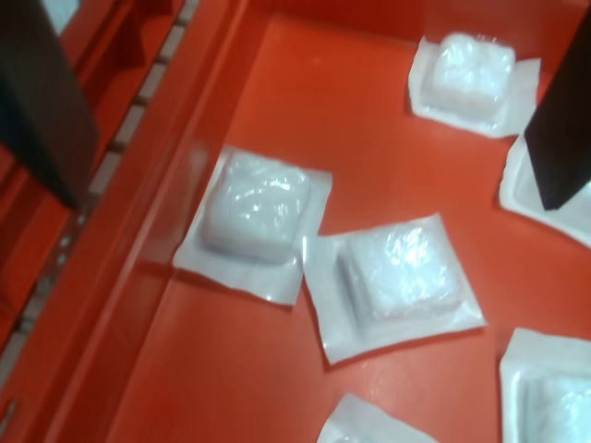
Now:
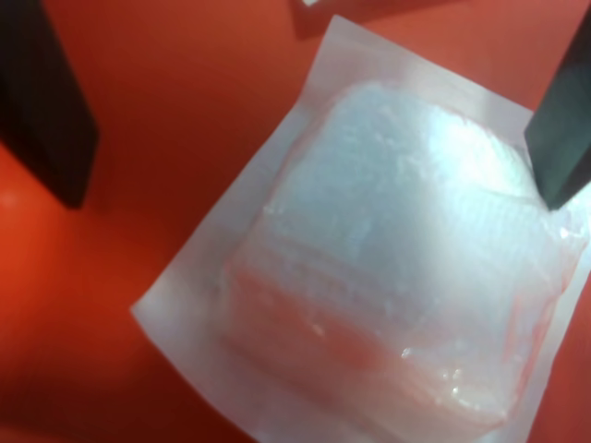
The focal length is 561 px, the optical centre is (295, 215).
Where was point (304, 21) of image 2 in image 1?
[327, 363]
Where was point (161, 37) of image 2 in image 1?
[254, 373]
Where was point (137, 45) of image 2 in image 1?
[243, 379]
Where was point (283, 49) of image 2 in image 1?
[316, 382]
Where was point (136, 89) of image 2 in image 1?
[244, 409]
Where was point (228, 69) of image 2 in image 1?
[289, 395]
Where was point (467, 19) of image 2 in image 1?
[409, 364]
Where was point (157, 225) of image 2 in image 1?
out of view
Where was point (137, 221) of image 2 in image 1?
out of view
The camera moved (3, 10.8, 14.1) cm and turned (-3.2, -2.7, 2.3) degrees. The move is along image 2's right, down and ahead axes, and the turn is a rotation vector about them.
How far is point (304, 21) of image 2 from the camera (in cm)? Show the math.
In image 1: (327, 363)
Lens distortion: small
Without the rotation = (327, 363) rotated by (3.2, 2.7, -2.3) degrees = (358, 329)
Disparity in y = 329 - 21 = 308 px
Pixels from centre = 329 - 215 = 114 px
Depth = (focal length · move down - pixels from centre · move ahead) / disparity = (561 · 10.8 - 114 · 14.1) / 308 = (6058.8 - 1607.4) / 308 = 4451.4 / 308 = 14.5 cm
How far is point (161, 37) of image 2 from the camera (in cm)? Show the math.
In image 1: (254, 373)
Lens distortion: small
Without the rotation = (254, 373) rotated by (3.2, 2.7, -2.3) degrees = (287, 340)
Disparity in y = 340 - 37 = 303 px
Pixels from centre = 340 - 215 = 125 px
Depth = (focal length · move down - pixels from centre · move ahead) / disparity = (561 · 10.8 - 125 · 14.1) / 303 = (6058.8 - 1762.5) / 303 = 4296.3 / 303 = 14.2 cm
